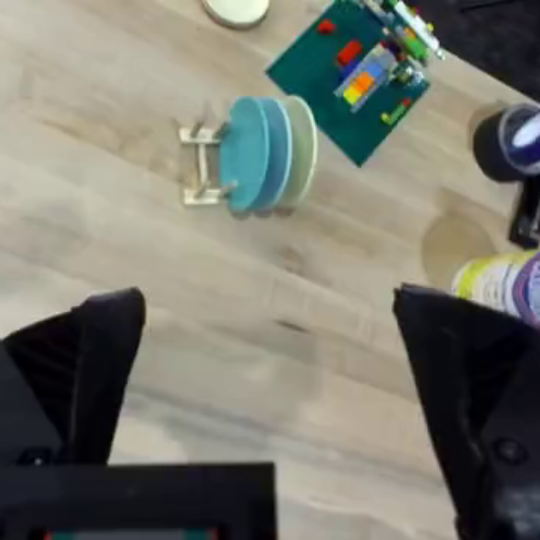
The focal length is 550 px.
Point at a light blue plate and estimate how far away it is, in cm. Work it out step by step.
Location: (245, 147)
Endpoints: (244, 98), (244, 210)
Size in pixels = 210 - 98 = 112 px
True size ≈ 10.8 cm
Depth = focal length * true size / size in pixels = 550 * 10.8 / 112 = 53.0 cm
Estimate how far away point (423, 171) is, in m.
0.70
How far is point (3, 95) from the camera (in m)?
0.55
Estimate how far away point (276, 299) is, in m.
0.62
